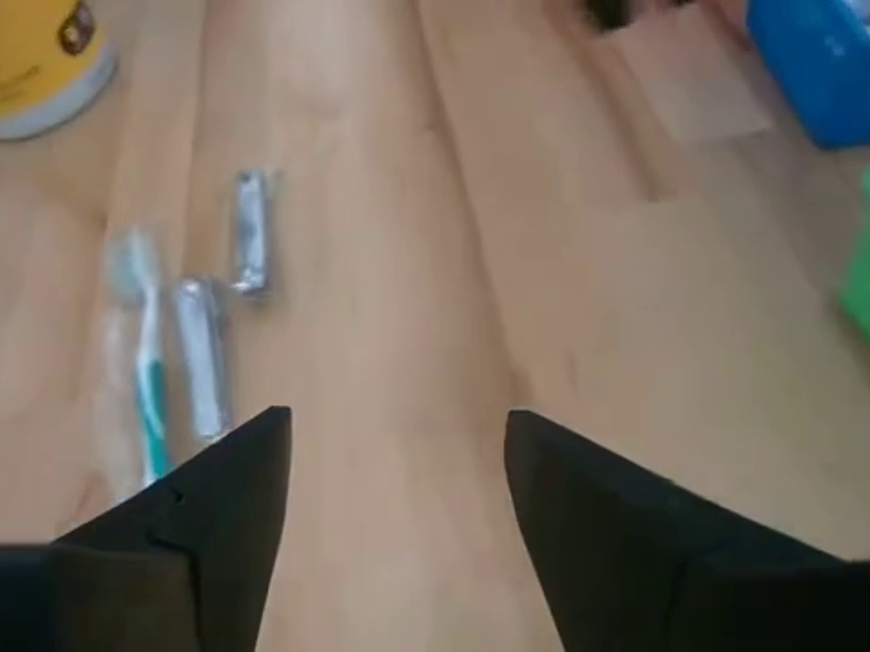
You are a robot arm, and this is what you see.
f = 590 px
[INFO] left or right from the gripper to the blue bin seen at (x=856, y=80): Right.
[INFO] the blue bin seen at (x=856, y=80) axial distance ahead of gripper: 13 centimeters.
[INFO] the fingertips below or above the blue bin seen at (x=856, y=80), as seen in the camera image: Below.
